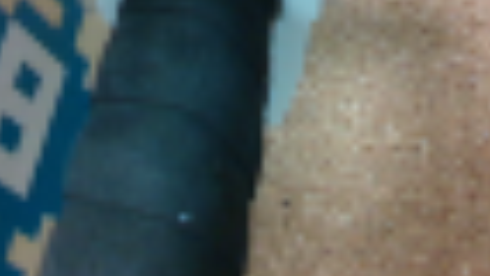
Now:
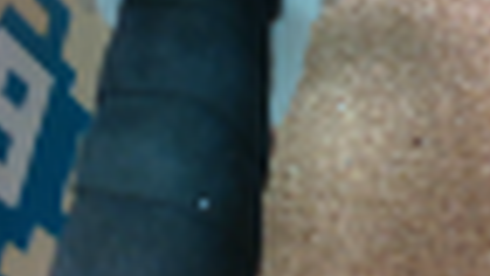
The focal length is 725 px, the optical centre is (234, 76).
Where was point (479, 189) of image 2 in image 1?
out of view
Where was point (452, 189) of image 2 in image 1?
out of view
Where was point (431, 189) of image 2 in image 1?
out of view
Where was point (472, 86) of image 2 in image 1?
out of view
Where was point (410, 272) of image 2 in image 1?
out of view
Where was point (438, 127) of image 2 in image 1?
out of view
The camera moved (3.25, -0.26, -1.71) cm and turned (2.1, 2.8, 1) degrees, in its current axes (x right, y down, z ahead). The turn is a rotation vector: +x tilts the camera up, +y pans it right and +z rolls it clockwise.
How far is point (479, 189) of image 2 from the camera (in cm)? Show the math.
In image 1: out of view, so can't triangulate
Estimated depth: about 25.1 cm
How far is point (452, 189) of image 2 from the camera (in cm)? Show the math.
In image 1: out of view, so can't triangulate
Estimated depth: about 25.5 cm
